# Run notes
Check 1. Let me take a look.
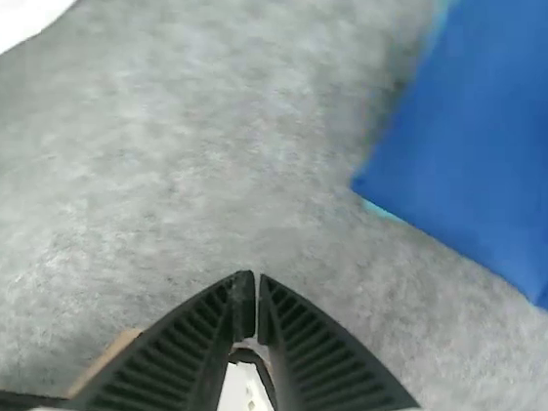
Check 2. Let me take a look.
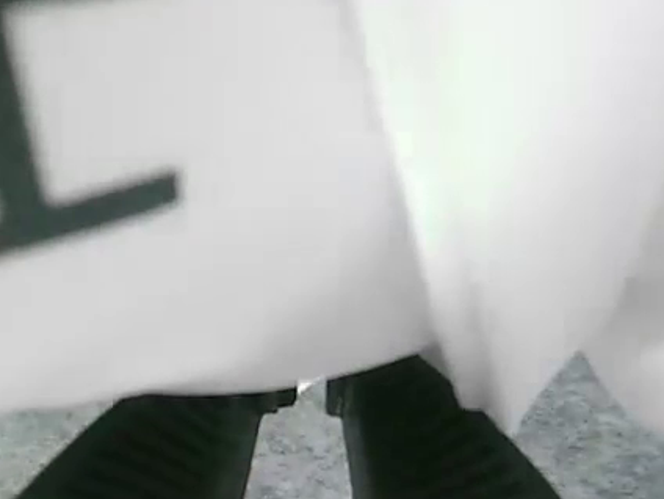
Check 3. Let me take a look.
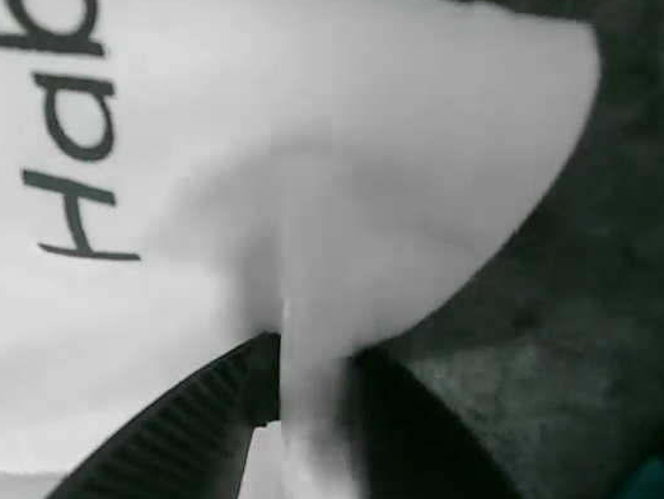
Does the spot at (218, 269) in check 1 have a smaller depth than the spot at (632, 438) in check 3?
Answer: no
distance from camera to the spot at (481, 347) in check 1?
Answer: about 10.0 inches
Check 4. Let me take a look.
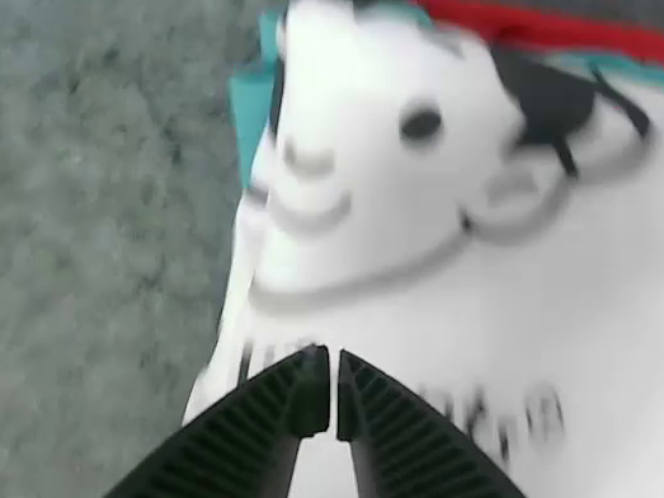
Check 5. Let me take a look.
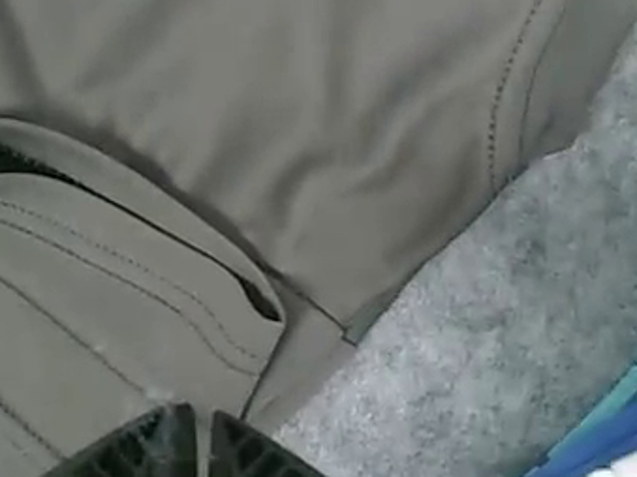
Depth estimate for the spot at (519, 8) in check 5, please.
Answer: about 9.5 inches
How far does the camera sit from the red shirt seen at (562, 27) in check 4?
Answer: about 7.7 inches
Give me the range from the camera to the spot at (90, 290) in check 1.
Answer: about 9.4 inches
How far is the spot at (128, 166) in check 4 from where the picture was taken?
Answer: about 8.0 inches
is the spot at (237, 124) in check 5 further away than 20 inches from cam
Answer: no
